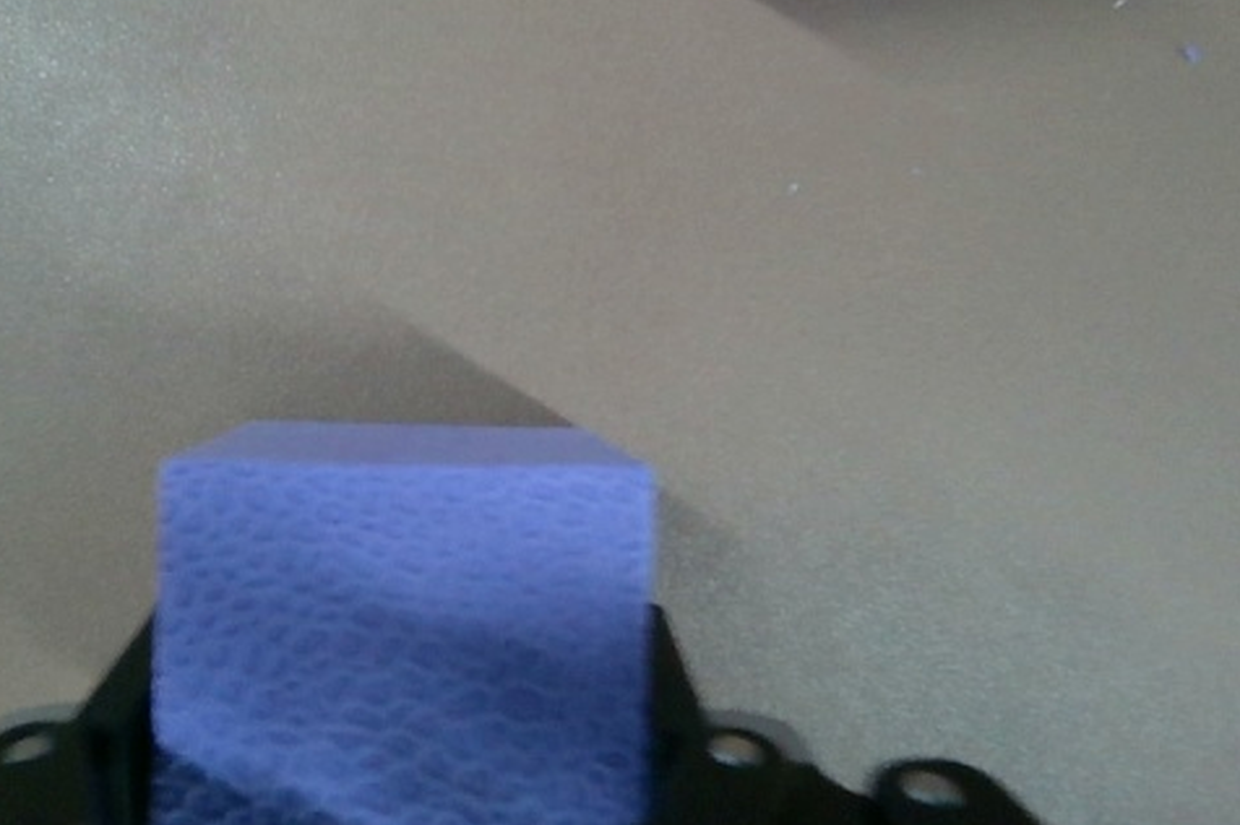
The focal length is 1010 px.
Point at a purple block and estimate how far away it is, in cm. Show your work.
Location: (402, 688)
Endpoints: (154, 668), (644, 675)
Span in the image = sqrt((644 - 154)**2 + (675 - 668)**2) = 490 px
Actual span ~ 5.8 cm
Depth = focal length * actual span / span in the image = 1010 * 5.8 / 490 = 12.0 cm
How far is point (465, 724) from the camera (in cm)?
11.8
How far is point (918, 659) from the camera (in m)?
0.183
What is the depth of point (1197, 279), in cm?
18.9
